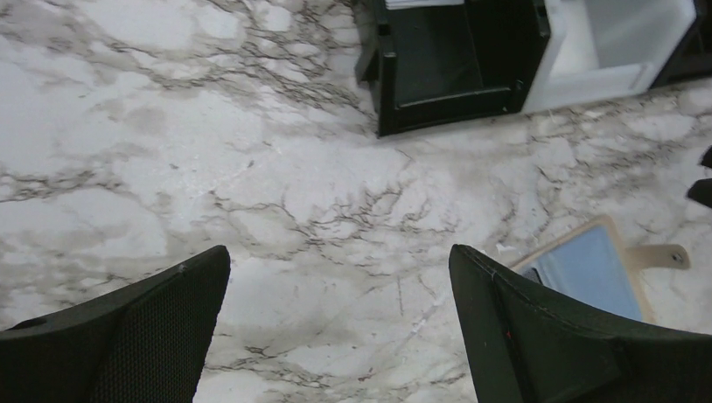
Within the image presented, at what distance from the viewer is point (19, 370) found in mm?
55

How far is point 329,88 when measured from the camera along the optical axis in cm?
30.4

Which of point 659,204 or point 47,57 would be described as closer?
point 47,57

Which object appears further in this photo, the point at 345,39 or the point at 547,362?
the point at 345,39

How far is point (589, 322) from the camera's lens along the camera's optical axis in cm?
7.3

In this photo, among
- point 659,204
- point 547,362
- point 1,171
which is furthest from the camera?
point 659,204

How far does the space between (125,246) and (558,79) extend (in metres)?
0.346

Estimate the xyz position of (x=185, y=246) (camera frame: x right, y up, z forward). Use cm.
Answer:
(-12.5, -3.3, 27.8)

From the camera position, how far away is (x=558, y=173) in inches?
13.26

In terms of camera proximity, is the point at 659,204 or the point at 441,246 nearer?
the point at 441,246

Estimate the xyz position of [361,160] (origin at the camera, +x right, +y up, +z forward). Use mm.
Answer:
(5, 33, 305)

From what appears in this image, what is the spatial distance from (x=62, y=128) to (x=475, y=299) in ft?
0.984

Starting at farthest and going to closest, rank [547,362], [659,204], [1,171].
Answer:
1. [659,204]
2. [1,171]
3. [547,362]

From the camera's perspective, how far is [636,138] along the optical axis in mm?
354

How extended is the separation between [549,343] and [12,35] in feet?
1.208

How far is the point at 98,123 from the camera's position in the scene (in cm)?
27.2

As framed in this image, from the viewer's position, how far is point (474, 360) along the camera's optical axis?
12.1 centimetres

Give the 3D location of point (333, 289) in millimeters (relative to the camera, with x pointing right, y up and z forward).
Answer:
(-17, -69, 296)

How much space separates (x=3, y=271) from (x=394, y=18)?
0.342 meters

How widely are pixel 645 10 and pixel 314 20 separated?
262 mm

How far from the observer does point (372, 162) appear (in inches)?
12.08

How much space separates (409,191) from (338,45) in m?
0.132

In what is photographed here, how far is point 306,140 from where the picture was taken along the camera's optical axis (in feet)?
0.980
